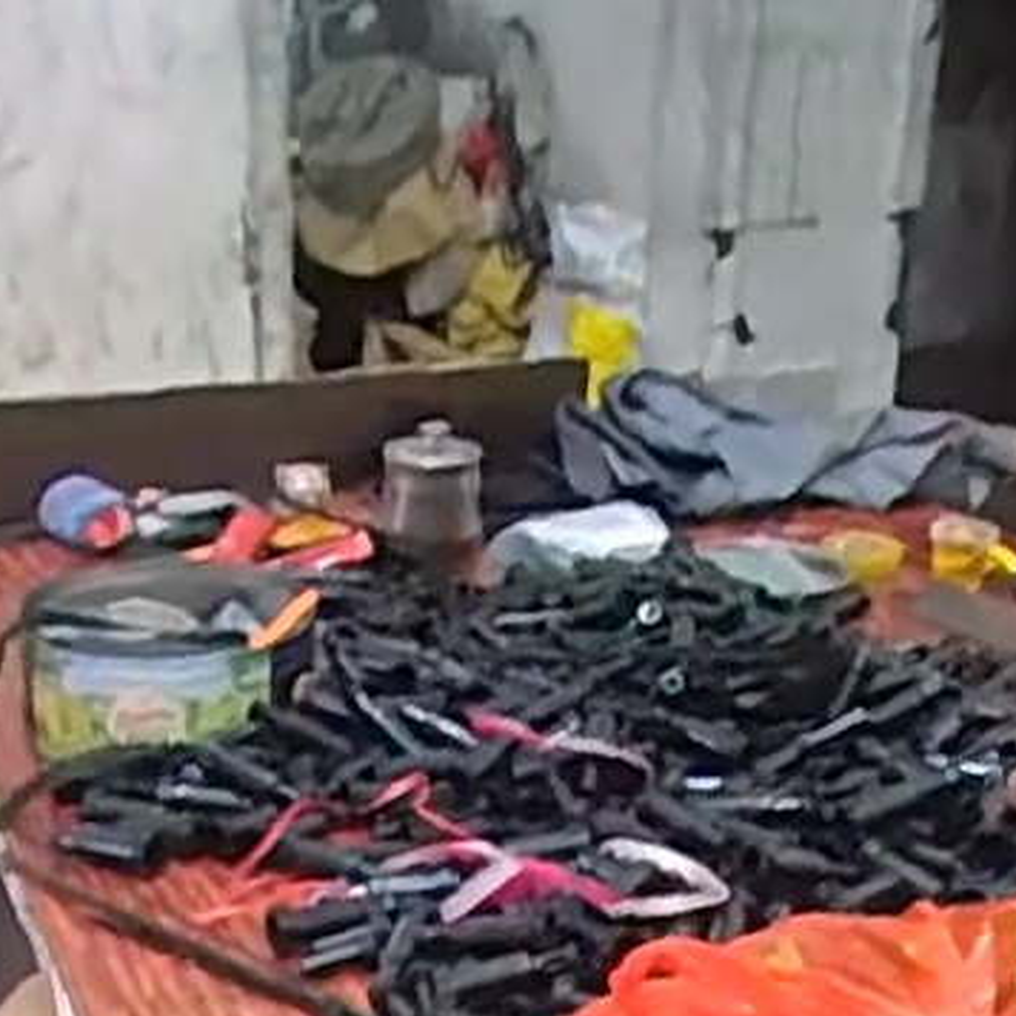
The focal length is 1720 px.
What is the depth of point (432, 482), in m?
1.335
